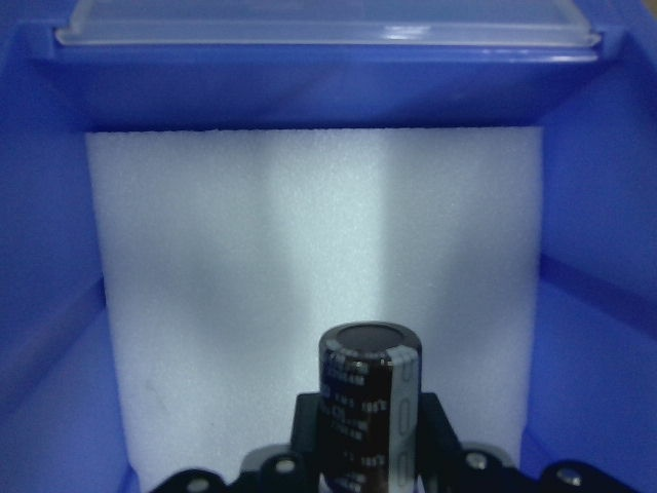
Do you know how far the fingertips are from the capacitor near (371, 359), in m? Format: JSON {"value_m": 0.038}
